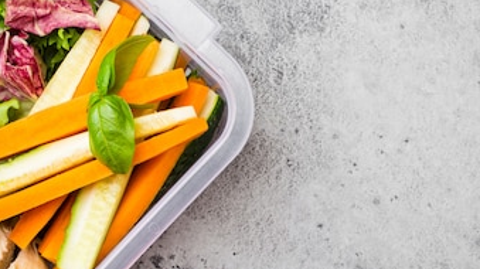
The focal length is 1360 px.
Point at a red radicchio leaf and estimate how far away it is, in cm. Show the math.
Pixel: (48, 12)
Opposite edges: (6, 12), (92, 12)
Size in pixels = 92 - 6 = 86 px
Real size ≈ 3.2 cm
Distance from the camera = focal length · real size / size in pixels = 1360 · 3.2 / 86 = 50.6 cm
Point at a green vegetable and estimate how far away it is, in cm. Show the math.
Pixel: (115, 108)
Opposite edges: (108, 167), (123, 41)
Size in pixels = √((123 - 108)² + (167 - 41)²) = 127 px
Real size ≈ 4.6 cm
Distance from the camera = focal length · real size / size in pixels = 1360 · 4.6 / 127 = 49.3 cm
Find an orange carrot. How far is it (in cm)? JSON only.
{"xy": [78, 177], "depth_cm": 50.8}
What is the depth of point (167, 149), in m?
0.514
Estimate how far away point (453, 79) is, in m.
0.551
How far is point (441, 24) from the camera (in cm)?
55.2
